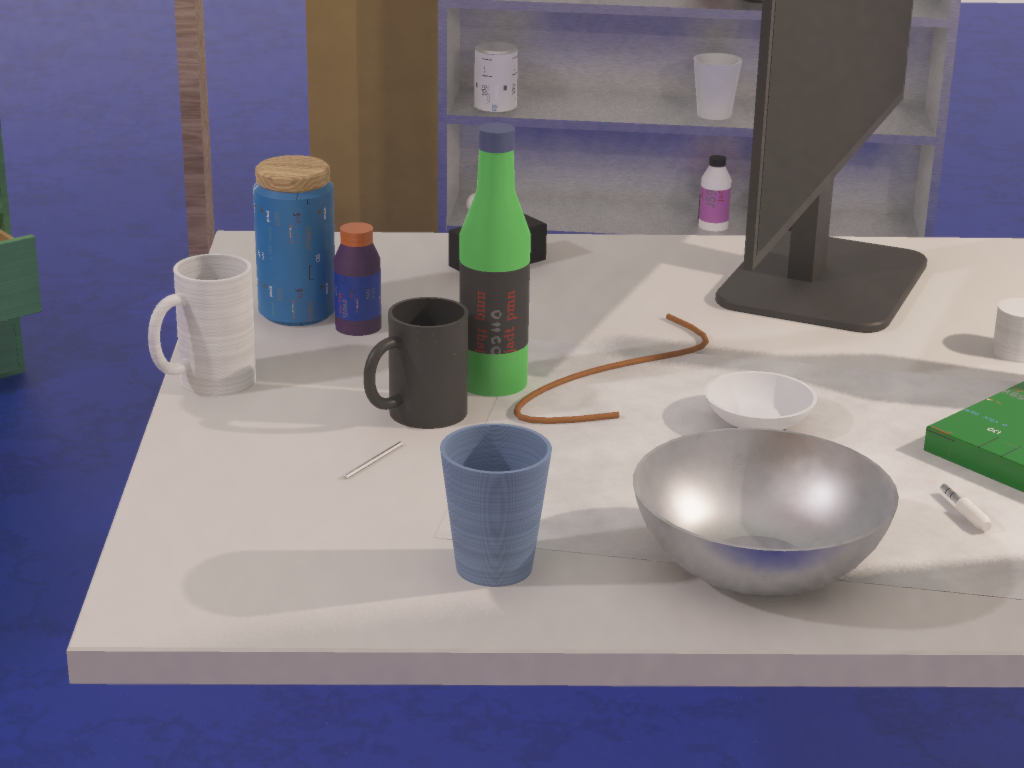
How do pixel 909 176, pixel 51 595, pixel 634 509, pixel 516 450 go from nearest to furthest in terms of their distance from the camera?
pixel 516 450 < pixel 634 509 < pixel 51 595 < pixel 909 176

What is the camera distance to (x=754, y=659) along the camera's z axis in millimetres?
1280

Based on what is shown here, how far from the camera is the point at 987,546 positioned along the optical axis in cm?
141.2

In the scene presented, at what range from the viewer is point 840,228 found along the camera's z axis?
11.121 ft

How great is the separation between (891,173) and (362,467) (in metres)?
2.137

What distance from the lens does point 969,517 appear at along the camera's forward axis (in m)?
1.439

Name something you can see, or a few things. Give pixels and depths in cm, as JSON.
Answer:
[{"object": "bottle", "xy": [357, 281], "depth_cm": 173.0}]

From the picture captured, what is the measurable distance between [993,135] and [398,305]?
337.3 cm

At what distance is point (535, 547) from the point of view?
53.54 inches

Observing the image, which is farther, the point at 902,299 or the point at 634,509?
the point at 902,299

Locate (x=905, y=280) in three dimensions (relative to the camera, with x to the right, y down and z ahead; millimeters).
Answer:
(389, -102, 1876)

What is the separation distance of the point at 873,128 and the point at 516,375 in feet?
1.826

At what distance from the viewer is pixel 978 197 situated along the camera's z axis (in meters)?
4.231

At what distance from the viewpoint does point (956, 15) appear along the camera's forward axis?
312.9 cm

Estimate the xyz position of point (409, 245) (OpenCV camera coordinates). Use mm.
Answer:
(-106, -144, 1971)

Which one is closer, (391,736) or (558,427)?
(558,427)

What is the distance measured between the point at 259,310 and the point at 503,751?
773 millimetres

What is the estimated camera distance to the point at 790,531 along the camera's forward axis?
1414mm
